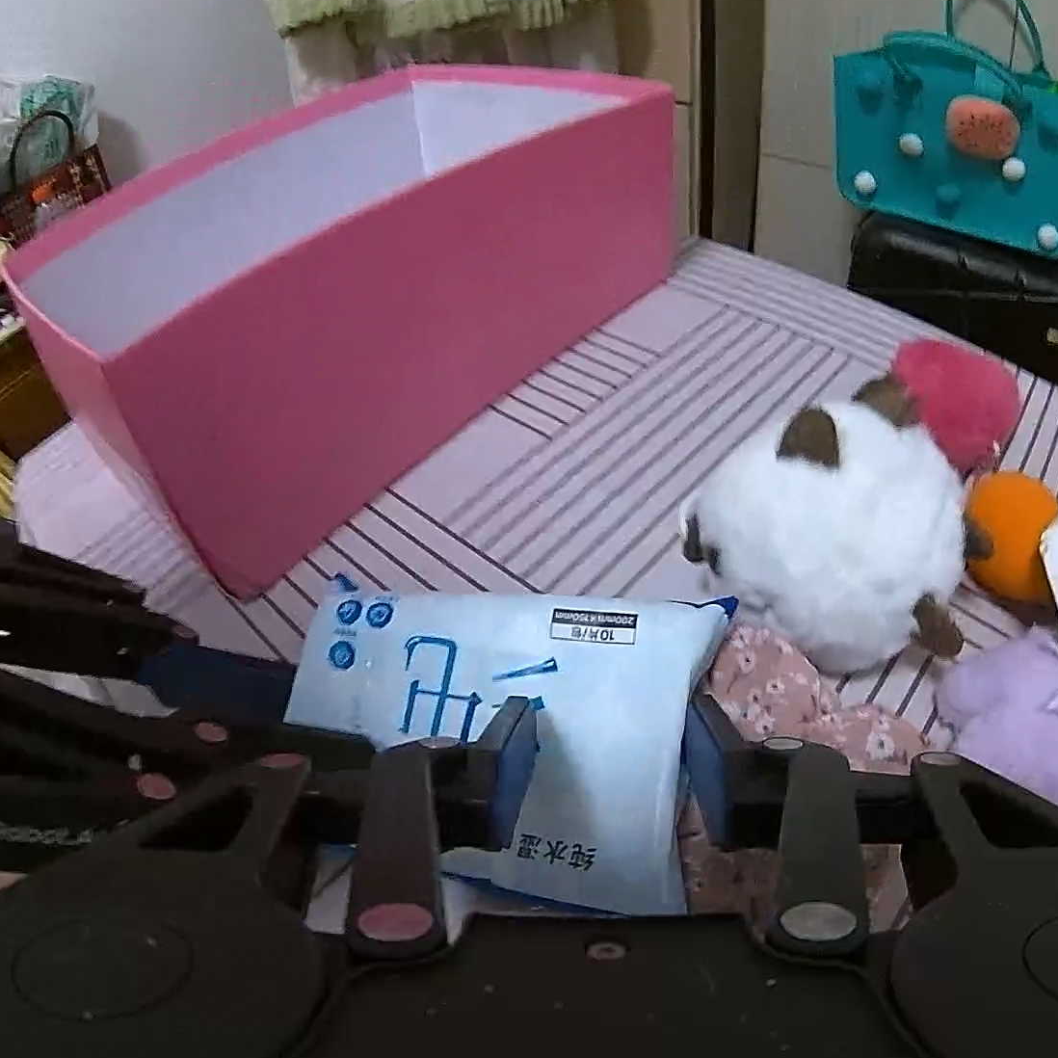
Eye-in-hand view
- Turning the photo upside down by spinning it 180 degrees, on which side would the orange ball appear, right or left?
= left
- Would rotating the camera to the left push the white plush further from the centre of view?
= yes
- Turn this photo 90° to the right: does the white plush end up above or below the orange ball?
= above
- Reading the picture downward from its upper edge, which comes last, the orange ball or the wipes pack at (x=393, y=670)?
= the wipes pack
